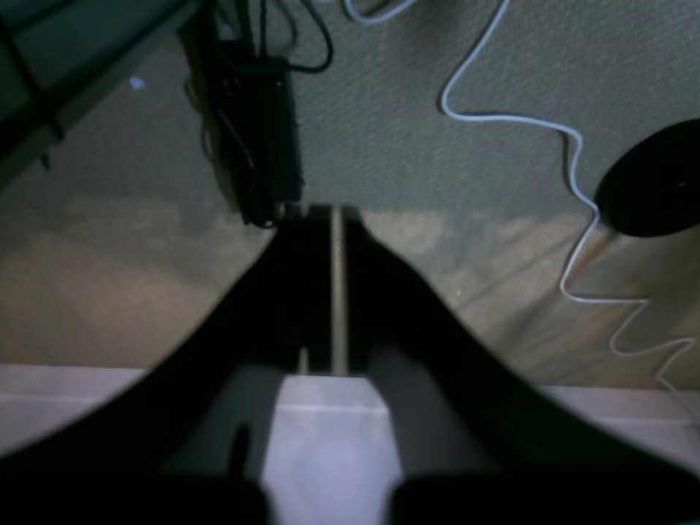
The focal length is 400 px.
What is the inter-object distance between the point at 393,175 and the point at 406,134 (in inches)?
2.21

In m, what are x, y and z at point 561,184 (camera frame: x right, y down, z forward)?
(0.282, -0.105, 0.545)

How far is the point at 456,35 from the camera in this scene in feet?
1.375

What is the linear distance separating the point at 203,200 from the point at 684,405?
1.029m

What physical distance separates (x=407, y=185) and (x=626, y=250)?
1.202ft

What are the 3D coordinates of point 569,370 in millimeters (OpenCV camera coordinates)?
(444, 220, 827)

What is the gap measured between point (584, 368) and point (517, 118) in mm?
586

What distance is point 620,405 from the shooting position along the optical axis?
0.851 metres

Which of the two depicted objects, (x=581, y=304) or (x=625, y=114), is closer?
(x=625, y=114)

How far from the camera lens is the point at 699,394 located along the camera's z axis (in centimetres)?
87.2

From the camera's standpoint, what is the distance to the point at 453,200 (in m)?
0.553

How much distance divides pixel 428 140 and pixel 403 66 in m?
0.093

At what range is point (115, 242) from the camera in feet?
1.950

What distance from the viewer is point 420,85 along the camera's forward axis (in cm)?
45.2

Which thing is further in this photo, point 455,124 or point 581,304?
point 581,304

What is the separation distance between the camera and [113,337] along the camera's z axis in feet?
2.450

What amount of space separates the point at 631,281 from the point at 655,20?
1.311 ft

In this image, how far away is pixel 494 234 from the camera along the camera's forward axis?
1.958 feet

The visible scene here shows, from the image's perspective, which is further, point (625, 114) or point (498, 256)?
point (498, 256)

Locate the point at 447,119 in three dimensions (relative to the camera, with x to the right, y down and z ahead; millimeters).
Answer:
(115, -169, 480)

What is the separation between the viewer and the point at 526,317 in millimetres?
715
